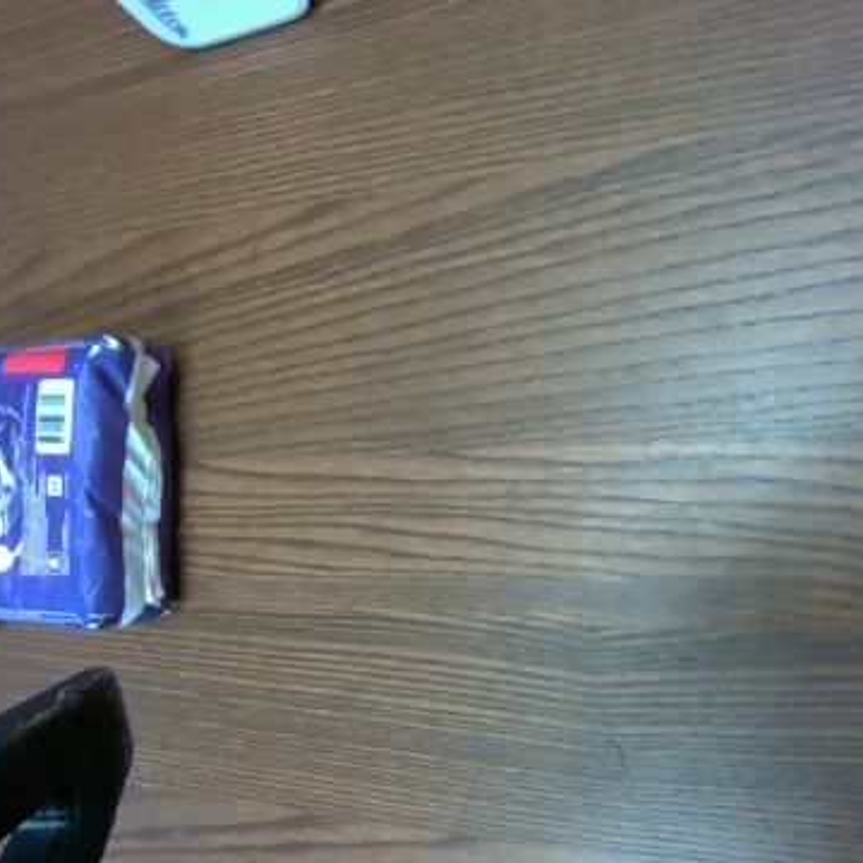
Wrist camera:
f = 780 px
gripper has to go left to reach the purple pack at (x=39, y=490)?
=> yes
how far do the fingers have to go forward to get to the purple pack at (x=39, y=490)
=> 23.3 centimeters
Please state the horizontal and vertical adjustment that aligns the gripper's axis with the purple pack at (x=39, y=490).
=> left by 20.9 centimeters, then down by 10.0 centimeters
